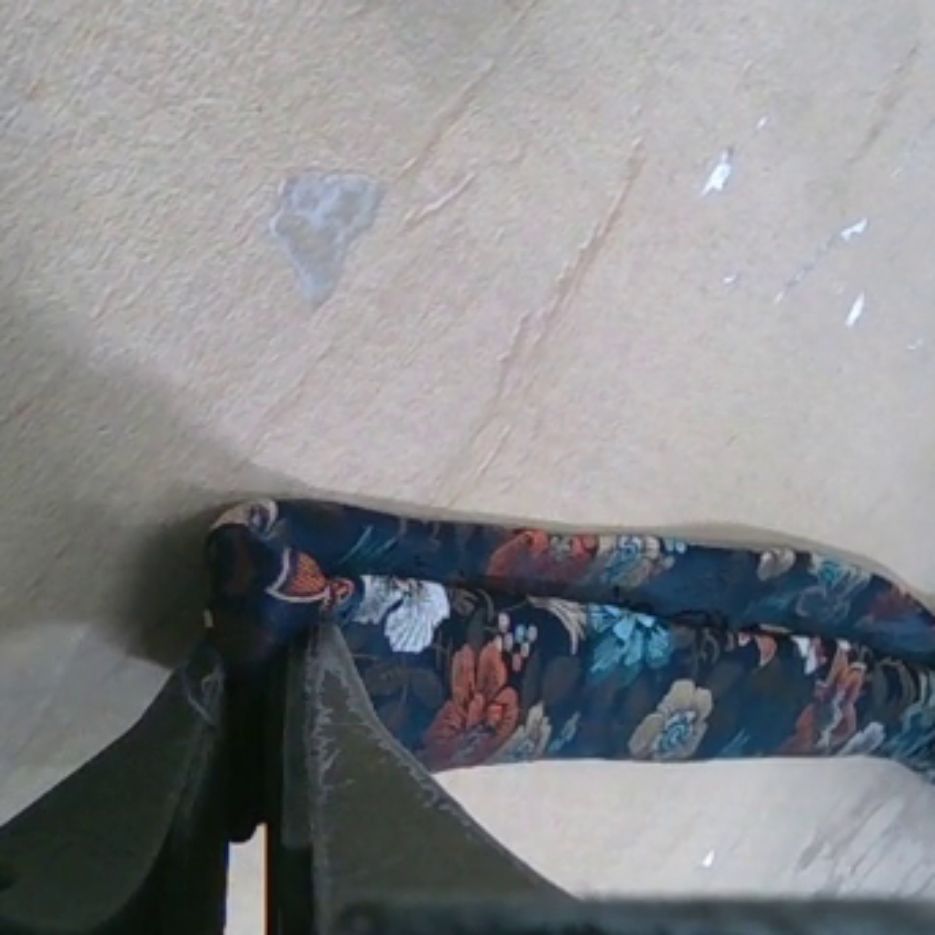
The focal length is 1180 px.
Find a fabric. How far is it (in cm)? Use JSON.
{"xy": [549, 644], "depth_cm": 19.6}
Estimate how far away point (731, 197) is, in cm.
20.4
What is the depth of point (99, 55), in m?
0.122
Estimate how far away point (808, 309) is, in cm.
23.7
